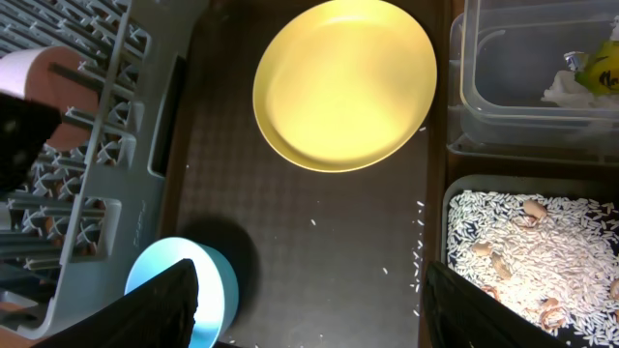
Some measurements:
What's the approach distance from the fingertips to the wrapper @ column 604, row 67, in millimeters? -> It's 156 millimeters.
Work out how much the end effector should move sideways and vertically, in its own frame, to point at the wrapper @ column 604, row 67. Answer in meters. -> Shift 0.205 meters right and 0.048 meters up.
